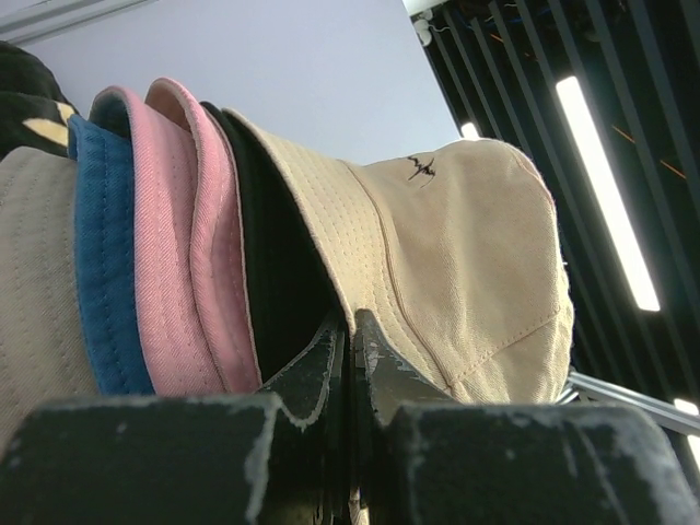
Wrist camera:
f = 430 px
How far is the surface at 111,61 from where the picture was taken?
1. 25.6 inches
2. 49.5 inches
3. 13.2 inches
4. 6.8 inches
1
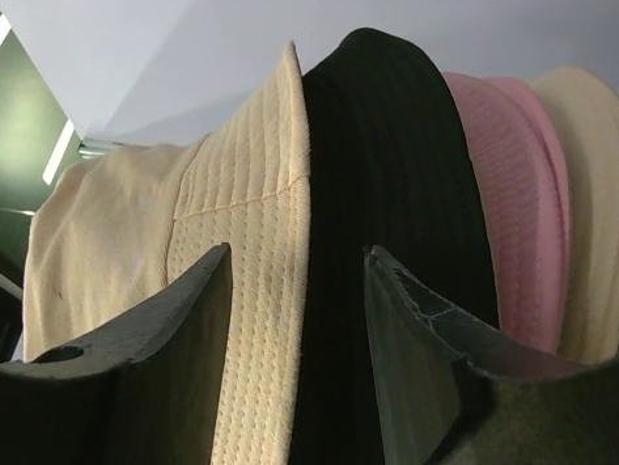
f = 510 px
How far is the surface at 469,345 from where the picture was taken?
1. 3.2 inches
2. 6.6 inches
1
